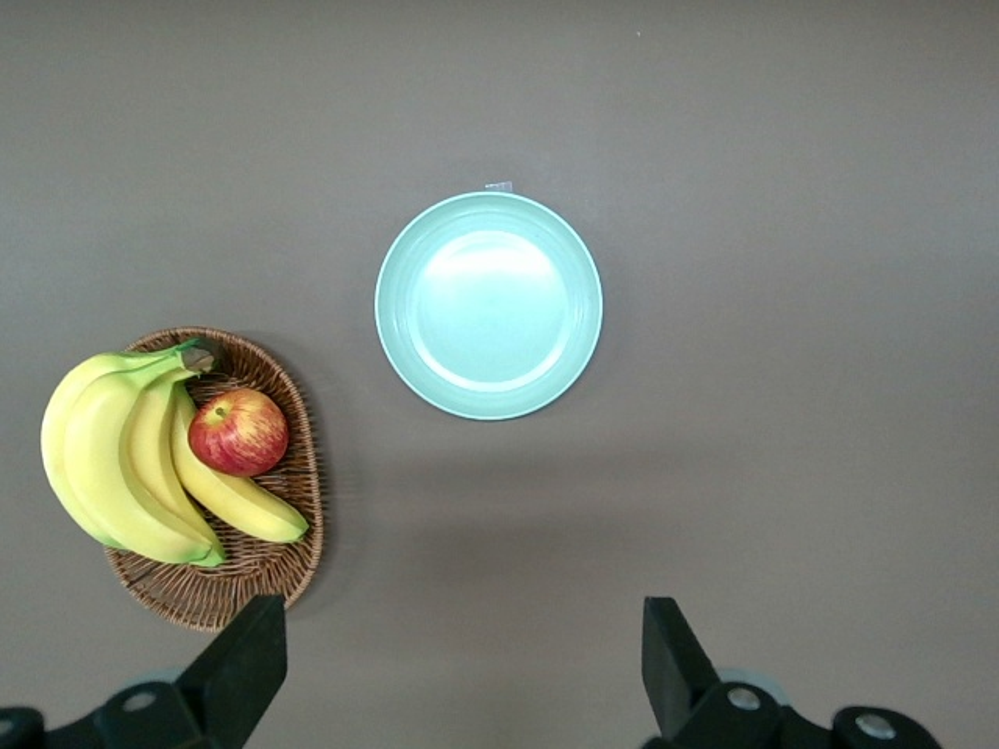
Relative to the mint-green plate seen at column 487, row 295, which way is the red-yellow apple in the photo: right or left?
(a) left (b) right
(a)
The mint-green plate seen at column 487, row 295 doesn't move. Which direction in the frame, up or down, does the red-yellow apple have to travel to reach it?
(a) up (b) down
(a)
